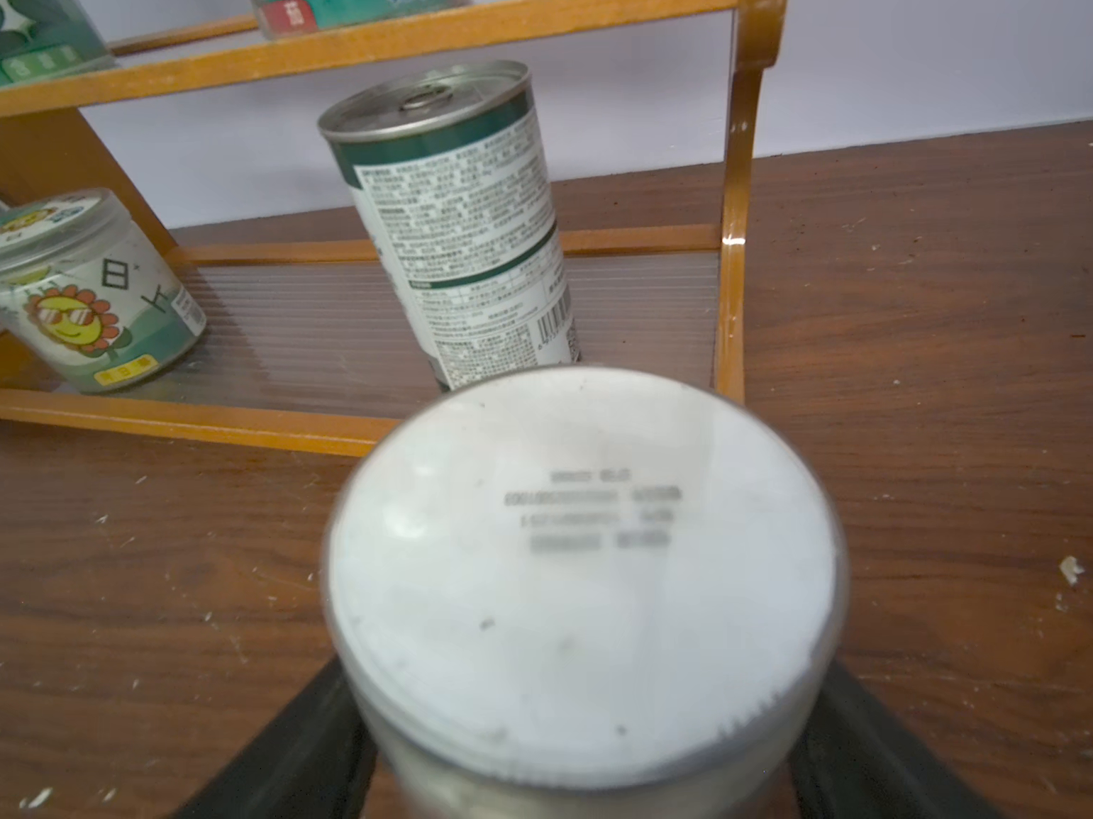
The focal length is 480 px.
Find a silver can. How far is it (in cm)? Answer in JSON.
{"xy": [435, 140], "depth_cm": 14.8}
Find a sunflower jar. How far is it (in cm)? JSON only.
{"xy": [61, 264], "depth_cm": 25.6}
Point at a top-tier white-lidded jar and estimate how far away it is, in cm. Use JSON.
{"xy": [586, 569], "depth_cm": 6.8}
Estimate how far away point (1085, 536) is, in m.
0.17
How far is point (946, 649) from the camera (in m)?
0.15
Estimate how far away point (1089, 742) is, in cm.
13.0
